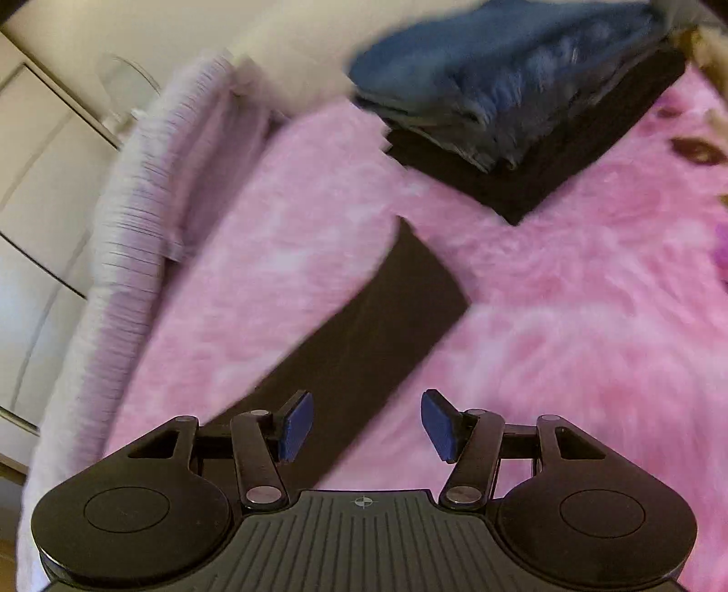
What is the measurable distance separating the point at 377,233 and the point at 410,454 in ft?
0.53

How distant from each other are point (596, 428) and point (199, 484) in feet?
0.51

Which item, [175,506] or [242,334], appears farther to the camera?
[242,334]

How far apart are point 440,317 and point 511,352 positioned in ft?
0.15

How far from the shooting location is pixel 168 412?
307 mm

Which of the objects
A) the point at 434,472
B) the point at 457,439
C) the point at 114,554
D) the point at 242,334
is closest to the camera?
the point at 114,554

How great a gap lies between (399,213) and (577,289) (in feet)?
0.47

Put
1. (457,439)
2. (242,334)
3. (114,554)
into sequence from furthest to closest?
(242,334) > (457,439) > (114,554)

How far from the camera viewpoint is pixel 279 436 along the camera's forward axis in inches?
3.57

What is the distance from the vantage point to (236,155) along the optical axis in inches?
19.01

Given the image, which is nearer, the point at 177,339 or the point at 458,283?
the point at 458,283

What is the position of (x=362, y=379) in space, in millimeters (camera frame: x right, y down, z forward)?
(8, 38, 196)

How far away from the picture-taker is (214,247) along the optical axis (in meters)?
0.42

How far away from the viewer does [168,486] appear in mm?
54

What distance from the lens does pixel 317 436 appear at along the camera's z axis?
0.19 meters

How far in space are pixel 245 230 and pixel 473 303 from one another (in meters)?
0.30

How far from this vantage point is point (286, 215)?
0.34m

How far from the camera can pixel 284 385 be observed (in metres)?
0.23

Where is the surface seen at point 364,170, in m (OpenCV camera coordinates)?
(0.016, -0.138, 0.305)

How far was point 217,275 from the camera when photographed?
0.37 metres

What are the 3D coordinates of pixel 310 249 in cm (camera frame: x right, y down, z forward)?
(-3.3, -5.6, 29.1)

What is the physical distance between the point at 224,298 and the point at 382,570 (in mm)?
331

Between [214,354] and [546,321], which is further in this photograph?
[214,354]
